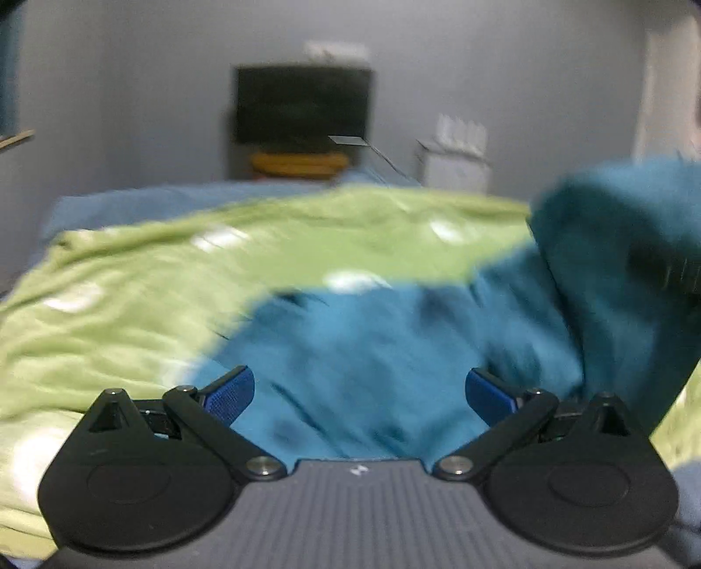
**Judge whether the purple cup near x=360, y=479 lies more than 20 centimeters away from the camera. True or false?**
I can't see the purple cup here.

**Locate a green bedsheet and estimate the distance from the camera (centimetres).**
x=132, y=280, 44.7 centimeters

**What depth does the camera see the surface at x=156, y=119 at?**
164.4 centimeters

